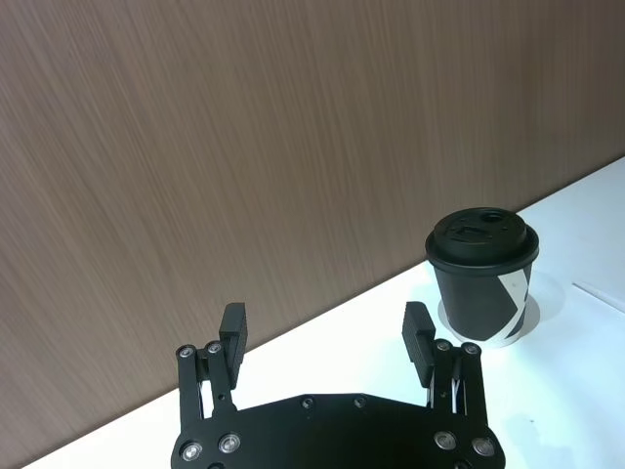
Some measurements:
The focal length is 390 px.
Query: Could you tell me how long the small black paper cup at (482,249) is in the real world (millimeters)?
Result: Estimated 119 millimeters.
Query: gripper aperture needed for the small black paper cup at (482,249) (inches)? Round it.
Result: I'd put it at 3 inches.
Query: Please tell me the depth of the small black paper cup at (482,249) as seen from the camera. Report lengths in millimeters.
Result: Around 294 millimeters.
